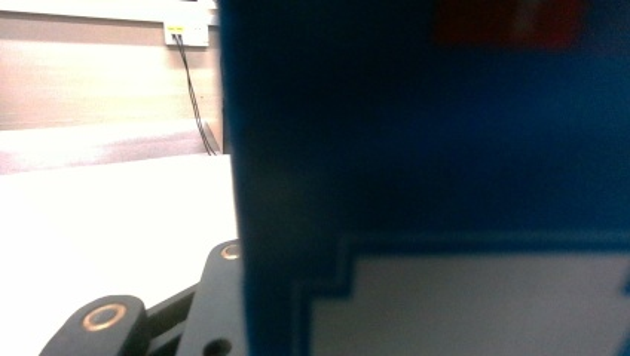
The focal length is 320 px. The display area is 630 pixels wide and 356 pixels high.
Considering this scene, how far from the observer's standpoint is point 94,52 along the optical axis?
121.7cm

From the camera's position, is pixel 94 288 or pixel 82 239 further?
pixel 82 239

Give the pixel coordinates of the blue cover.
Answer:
(446, 149)

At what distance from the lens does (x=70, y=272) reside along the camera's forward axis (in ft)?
0.985

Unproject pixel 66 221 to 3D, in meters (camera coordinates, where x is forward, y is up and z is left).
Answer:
(0.352, -0.048, 0.275)

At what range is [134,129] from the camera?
143.2 centimetres

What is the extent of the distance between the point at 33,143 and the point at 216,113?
72.7 centimetres

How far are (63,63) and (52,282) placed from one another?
1258 mm

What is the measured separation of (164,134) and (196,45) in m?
0.434

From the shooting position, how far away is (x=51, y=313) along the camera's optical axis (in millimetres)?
266

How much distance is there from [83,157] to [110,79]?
0.384 m

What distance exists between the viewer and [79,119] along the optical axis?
131.4 centimetres

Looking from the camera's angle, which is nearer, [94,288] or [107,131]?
[94,288]

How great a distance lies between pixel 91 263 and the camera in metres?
0.311

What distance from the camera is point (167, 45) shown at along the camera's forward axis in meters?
1.312

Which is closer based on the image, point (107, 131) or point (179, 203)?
point (179, 203)

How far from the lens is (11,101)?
118.5cm

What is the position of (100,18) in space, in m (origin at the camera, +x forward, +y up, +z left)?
(1.177, 0.589, 0.792)
